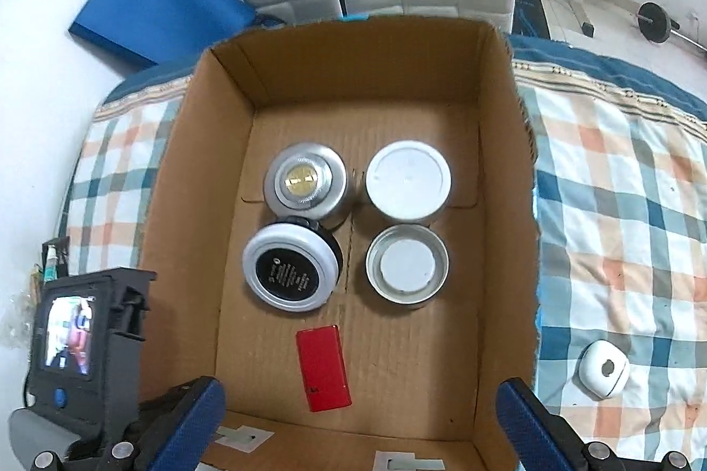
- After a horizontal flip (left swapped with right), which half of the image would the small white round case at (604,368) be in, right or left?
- Left.
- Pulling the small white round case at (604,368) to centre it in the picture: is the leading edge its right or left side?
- Left.
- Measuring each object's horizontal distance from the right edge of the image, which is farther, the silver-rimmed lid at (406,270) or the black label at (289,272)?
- The black label.
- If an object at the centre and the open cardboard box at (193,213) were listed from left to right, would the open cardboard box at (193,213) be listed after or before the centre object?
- Before.
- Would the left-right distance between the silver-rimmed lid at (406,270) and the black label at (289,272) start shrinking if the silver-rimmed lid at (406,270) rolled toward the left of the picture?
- Yes.
